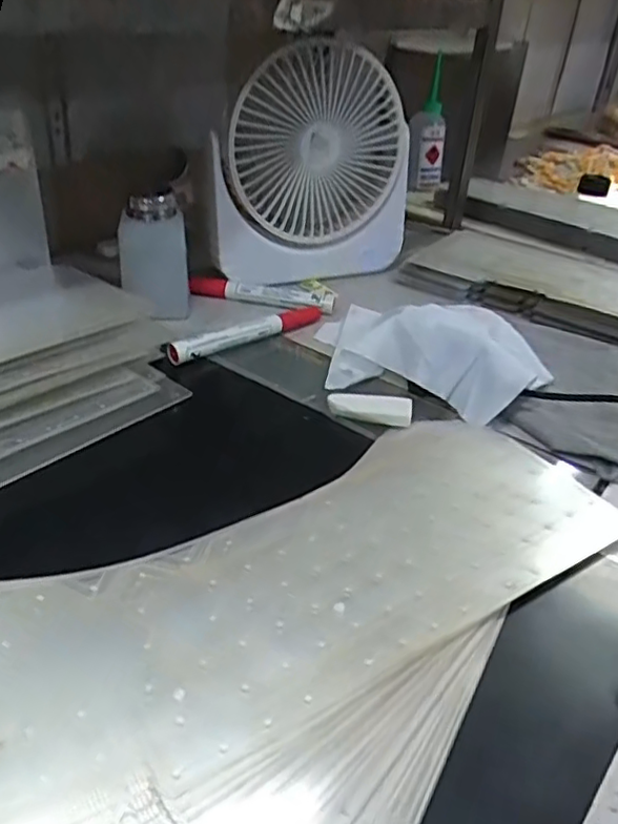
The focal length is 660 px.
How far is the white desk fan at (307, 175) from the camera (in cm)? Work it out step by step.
Edge pixels: (307, 36), (307, 279)
Actual size across the view ≈ 21.5 cm
Size in the image = 279 - 36 = 243 px
Distance from the camera = focal length · actual size / size in the image = 660 · 21.5 / 243 = 58.4 cm
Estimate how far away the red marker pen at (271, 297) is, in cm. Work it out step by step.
Edge pixels: (189, 281), (335, 299)
Actual size across the view ≈ 12.8 cm
Size in the image = √((335 - 189)² + (299 - 281)²) = 147 px
Distance from the camera = focal length · actual size / size in the image = 660 · 12.8 / 147 = 57.5 cm
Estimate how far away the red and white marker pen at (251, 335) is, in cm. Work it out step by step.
Edge pixels: (166, 357), (322, 312)
Actual size across the view ≈ 12.8 cm
Size in the image = √((322 - 166)² + (357 - 312)²) = 162 px
Distance from the camera = focal length · actual size / size in the image = 660 · 12.8 / 162 = 52.1 cm
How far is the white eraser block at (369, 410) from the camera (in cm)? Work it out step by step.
Edge pixels: (327, 405), (412, 412)
Actual size across the view ≈ 5.6 cm
Size in the image = √((412 - 327)² + (412 - 405)²) = 85 px
Distance from the camera = focal length · actual size / size in the image = 660 · 5.6 / 85 = 43.5 cm
